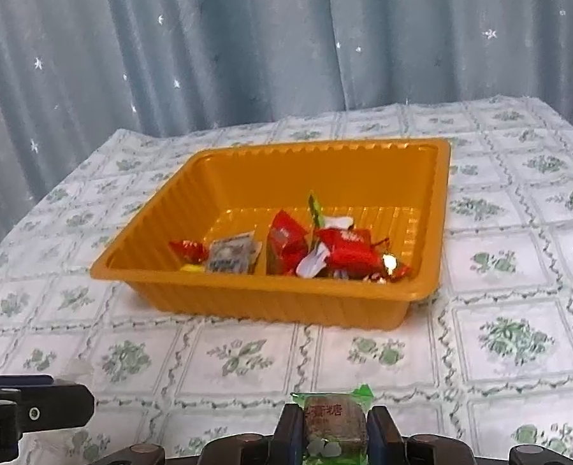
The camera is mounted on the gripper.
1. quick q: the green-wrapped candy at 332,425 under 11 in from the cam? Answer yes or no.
Yes.
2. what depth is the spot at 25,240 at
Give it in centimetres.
60.8 cm.
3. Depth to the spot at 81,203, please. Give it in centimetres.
67.1 cm.
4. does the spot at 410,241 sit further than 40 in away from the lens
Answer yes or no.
No.
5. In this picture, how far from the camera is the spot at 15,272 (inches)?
21.3 in.
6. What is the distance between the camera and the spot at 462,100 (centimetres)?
77.1 cm.
